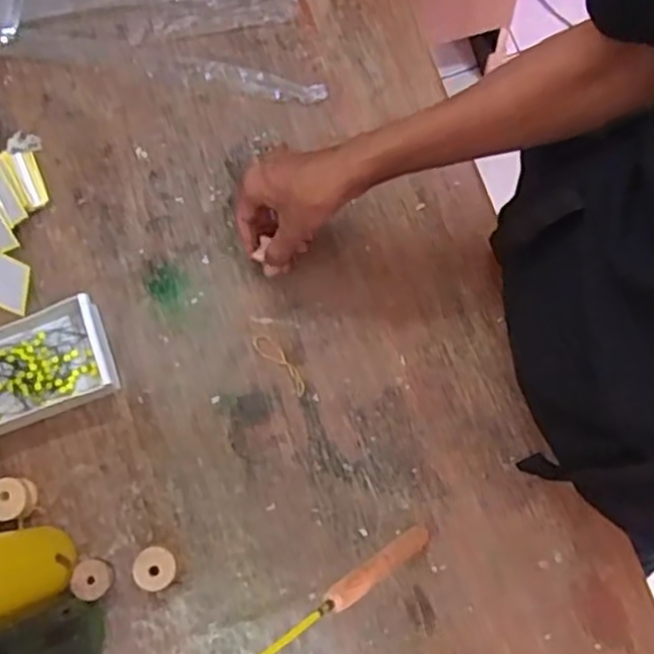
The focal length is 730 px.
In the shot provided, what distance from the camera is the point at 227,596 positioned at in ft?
2.068

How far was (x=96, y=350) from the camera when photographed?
658 millimetres

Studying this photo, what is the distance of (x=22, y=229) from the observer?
69.7 cm

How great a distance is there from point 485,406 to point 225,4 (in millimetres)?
452

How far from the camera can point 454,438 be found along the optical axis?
62.8cm

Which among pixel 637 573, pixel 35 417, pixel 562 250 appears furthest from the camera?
pixel 35 417

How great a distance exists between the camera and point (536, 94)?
47.3 cm

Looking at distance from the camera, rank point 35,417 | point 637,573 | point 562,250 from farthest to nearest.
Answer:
point 35,417 → point 637,573 → point 562,250

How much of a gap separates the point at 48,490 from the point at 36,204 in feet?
0.831

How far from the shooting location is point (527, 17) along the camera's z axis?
4.922 feet

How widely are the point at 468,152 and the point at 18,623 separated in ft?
1.524

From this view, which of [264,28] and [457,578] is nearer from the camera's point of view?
[457,578]

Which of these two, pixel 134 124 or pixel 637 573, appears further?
pixel 134 124

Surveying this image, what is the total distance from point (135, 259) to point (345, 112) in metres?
0.236

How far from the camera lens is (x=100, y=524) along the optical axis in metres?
0.650

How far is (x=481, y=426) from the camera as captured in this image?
62.6 centimetres

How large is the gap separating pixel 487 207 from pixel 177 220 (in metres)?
0.283

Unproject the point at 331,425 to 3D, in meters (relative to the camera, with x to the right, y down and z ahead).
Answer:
(0.008, 0.085, 0.641)

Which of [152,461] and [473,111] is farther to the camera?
[152,461]

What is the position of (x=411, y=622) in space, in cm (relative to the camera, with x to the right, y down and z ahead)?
(7.4, 24.3, 60.6)

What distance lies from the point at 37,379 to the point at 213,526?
19.9 centimetres

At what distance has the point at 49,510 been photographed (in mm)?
657

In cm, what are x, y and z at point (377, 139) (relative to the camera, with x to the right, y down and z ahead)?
(4.0, -13.5, 52.5)
